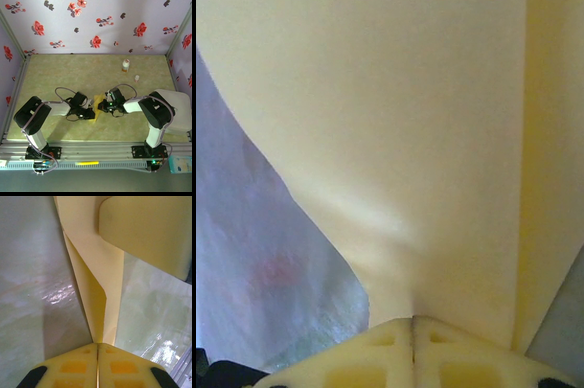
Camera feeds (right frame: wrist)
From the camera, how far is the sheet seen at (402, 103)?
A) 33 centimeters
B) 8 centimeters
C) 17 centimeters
B
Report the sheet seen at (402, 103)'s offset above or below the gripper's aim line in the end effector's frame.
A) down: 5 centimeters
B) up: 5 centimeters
B
